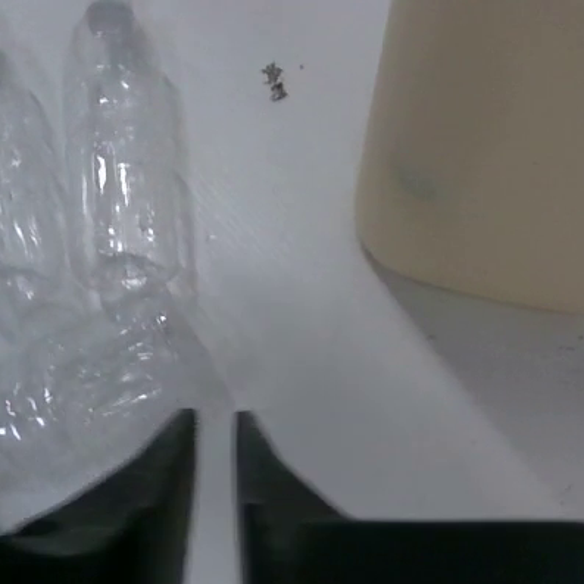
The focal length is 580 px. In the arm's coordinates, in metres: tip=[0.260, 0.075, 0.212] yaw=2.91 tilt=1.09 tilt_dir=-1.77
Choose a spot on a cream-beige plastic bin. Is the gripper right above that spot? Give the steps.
Cream-beige plastic bin: at (528, 162)
Going straight down, the gripper lands at: (248, 455)
Error right in the image ~ 0.105 m
Error up in the image ~ 0.095 m
Image right, in the arm's axes = (cos(yaw), sin(yaw)) = (cos(2.91), sin(2.91)) = (-0.973, 0.230)
Image up, in the arm's axes = (-sin(yaw), cos(yaw)) = (-0.230, -0.973)
Move = error right * image right + error up * image up = 0.105 * (-0.973, 0.230) + 0.095 * (-0.230, -0.973) = (-0.124, -0.068) m
Target = tip + move = (0.260, 0.075) + (-0.124, -0.068) = (0.136, 0.007) m
Distance to move = sqrt((-0.124)**2 + (-0.068)**2) = 0.141 m
Lined up (within 0.02 m)? 0.141 >= 0.02, so no
